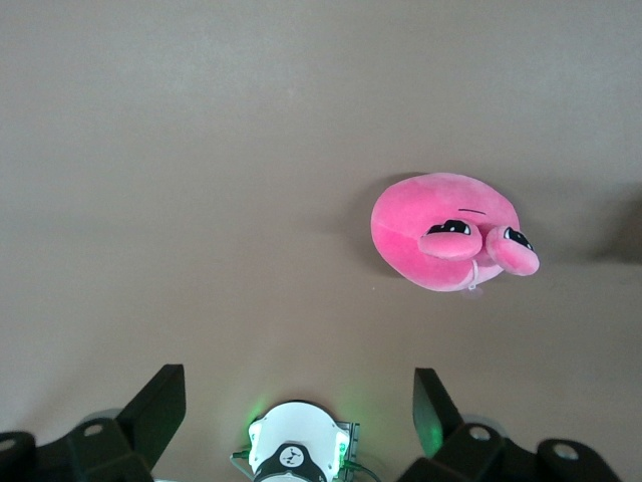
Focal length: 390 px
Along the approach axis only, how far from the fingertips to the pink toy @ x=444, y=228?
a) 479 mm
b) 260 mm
b)
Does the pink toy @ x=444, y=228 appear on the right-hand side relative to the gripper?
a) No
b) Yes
b)
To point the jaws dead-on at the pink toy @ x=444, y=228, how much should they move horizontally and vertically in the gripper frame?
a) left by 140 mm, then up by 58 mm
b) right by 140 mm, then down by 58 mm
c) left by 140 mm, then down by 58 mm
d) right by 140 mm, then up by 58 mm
d)
